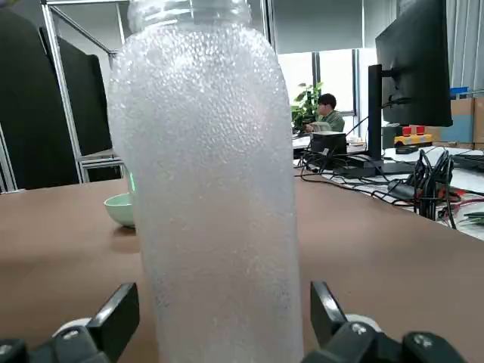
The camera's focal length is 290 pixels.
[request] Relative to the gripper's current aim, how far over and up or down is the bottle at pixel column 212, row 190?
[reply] Left by 0 cm; up by 6 cm.
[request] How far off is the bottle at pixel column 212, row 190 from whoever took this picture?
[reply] ~12 cm.
